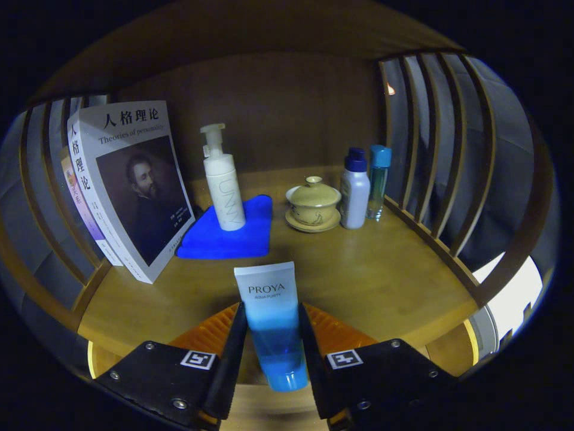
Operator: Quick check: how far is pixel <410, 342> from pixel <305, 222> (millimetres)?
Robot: 235 millimetres
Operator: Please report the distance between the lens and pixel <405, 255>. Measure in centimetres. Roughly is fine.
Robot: 24 centimetres
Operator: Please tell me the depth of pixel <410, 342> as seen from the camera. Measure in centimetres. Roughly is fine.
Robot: 12 centimetres
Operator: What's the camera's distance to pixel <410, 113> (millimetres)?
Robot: 218 millimetres
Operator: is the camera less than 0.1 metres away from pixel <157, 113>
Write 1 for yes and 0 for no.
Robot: 0
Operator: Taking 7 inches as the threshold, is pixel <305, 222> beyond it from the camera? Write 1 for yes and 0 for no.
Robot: 1
